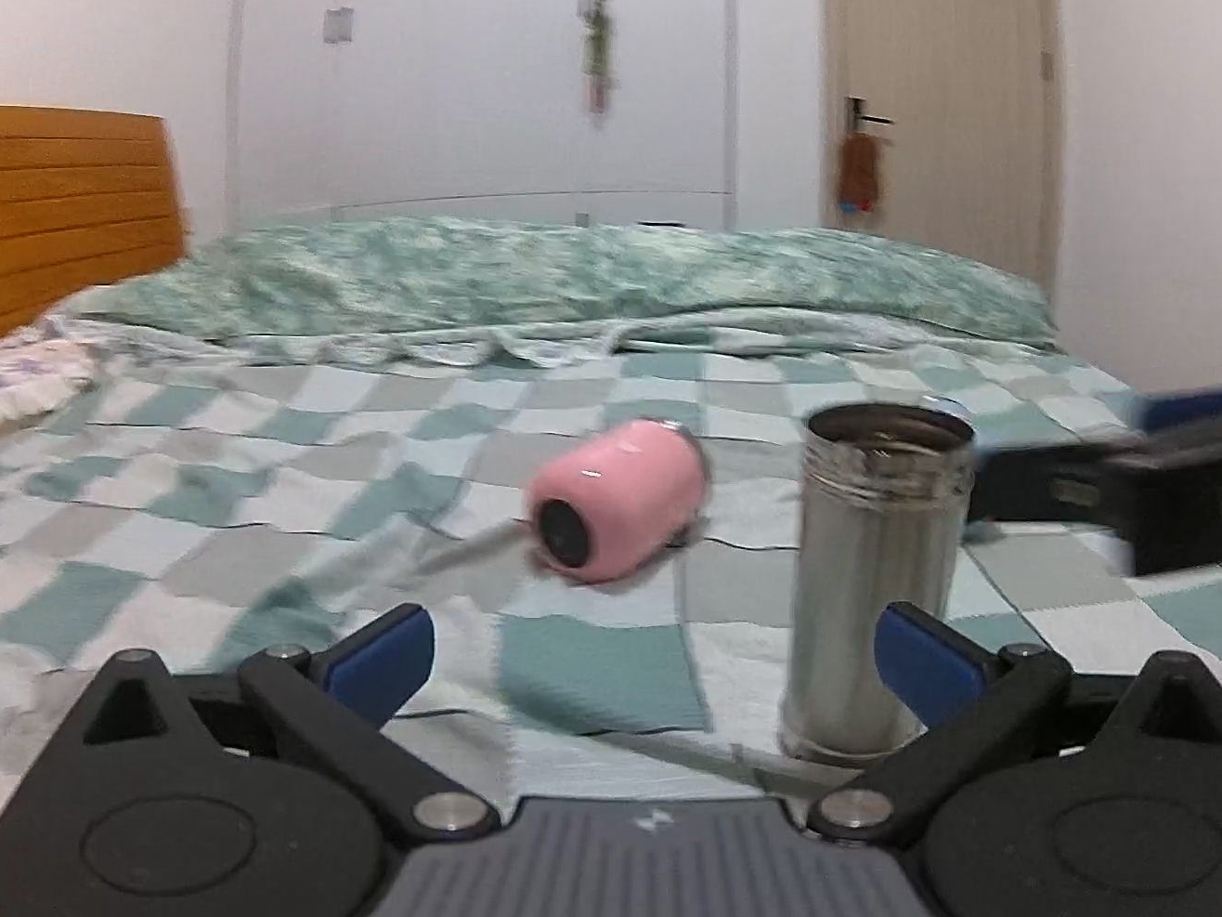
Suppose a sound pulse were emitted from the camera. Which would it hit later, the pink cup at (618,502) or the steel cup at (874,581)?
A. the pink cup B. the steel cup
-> A.
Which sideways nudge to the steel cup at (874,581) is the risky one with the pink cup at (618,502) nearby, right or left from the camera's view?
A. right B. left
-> B.
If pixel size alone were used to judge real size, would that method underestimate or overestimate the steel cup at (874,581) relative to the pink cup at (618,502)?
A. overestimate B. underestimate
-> A.
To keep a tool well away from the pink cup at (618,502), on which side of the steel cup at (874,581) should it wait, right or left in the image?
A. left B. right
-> B.
